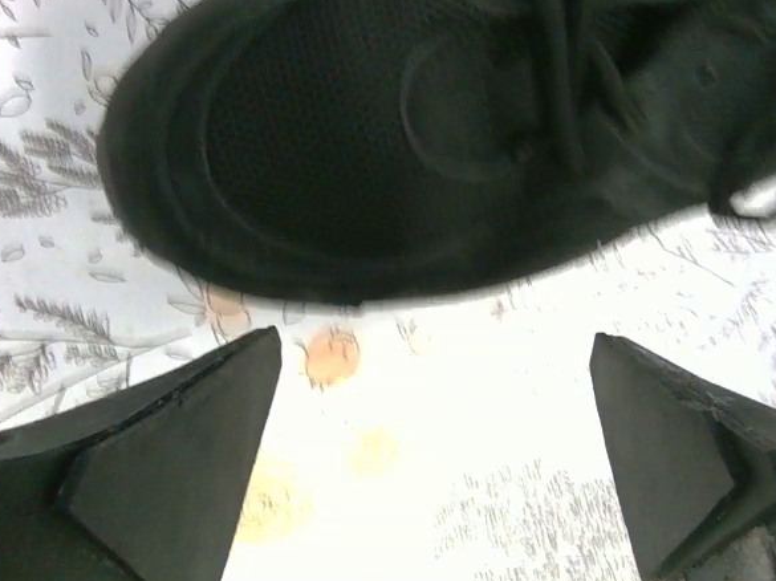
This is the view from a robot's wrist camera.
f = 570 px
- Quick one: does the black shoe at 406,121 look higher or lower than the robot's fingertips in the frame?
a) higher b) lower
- a
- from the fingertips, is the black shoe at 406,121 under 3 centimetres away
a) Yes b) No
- b
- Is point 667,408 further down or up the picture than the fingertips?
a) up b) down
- b
